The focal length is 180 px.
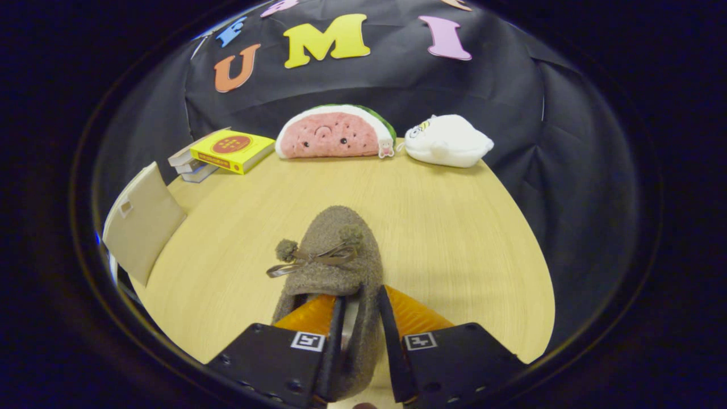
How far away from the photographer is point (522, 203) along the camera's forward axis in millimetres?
603

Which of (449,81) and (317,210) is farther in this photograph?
(449,81)

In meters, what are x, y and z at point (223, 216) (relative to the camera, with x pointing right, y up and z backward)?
(-0.283, -0.021, -0.271)

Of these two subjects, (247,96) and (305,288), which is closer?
(305,288)

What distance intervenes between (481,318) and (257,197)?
42.6 centimetres

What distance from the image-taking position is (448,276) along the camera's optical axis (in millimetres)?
183

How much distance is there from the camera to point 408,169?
0.397m

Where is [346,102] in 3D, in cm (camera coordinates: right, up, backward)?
(-8.6, 45.7, -58.5)

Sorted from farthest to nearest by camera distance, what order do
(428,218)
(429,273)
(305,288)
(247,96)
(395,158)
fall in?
(247,96), (395,158), (428,218), (429,273), (305,288)

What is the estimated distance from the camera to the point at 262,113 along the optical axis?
0.618m

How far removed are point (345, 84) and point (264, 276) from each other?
717 millimetres

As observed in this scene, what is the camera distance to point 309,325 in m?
0.077

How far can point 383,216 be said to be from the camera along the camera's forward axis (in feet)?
0.893

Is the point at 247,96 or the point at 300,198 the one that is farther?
the point at 247,96

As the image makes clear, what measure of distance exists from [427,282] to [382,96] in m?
0.679

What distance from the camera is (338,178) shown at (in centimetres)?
37.2

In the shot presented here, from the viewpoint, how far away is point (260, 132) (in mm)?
684

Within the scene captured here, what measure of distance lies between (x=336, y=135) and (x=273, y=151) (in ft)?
0.953

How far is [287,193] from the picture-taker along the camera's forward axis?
0.330 meters

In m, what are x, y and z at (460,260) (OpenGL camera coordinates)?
(0.115, -0.076, -0.200)

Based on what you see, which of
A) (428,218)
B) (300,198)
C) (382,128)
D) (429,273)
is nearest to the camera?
(429,273)

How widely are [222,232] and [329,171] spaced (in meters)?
0.272

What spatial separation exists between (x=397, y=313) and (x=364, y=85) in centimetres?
73.4
